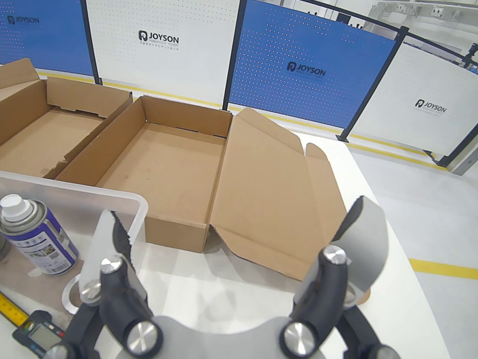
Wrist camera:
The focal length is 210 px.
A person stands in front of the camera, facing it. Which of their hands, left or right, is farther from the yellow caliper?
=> Left
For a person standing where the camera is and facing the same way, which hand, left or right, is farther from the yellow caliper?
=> Right
